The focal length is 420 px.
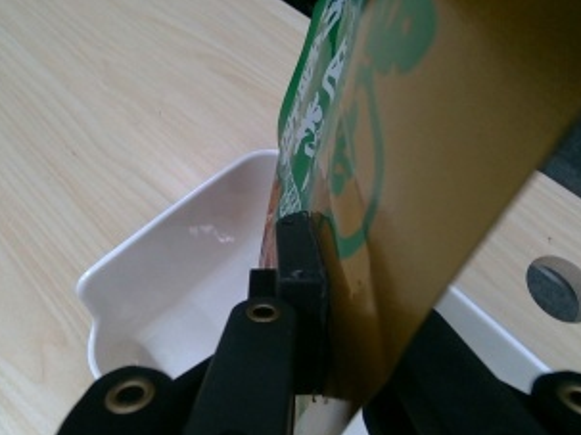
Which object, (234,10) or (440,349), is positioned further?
(234,10)

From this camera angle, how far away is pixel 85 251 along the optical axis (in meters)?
0.273

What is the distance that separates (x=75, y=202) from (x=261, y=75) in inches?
7.35

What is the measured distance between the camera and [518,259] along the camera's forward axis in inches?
12.18

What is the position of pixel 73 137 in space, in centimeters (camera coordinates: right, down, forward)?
(-16.8, -6.3, 31.4)

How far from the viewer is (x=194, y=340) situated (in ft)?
0.839

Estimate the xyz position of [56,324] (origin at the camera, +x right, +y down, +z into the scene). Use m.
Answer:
(-0.145, 0.066, 0.250)

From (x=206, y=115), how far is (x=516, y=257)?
0.260m

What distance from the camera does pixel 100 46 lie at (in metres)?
0.360

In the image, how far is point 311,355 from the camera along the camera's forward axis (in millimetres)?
81

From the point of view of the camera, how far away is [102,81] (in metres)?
0.342

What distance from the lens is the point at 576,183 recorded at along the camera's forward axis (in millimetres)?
1188

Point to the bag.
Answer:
(399,129)

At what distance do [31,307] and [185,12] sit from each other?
0.970 feet

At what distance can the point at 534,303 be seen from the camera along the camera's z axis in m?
0.295

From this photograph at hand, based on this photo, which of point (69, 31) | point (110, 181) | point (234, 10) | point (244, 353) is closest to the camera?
point (244, 353)

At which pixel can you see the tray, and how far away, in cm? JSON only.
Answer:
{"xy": [152, 273], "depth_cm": 21.6}

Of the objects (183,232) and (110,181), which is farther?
(110,181)

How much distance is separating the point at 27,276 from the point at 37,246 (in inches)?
0.85
